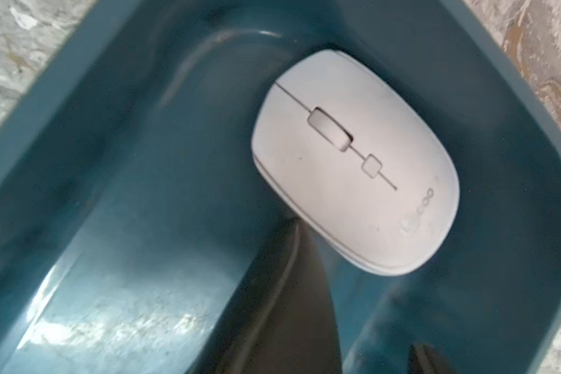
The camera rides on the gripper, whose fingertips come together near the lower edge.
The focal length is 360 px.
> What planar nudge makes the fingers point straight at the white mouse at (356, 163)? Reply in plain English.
Lining up the fingers on the white mouse at (356, 163) means moving them 1.1 centimetres right and 2.5 centimetres up.
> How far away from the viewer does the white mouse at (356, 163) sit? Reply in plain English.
The white mouse at (356, 163) has a depth from the camera of 13.6 centimetres.
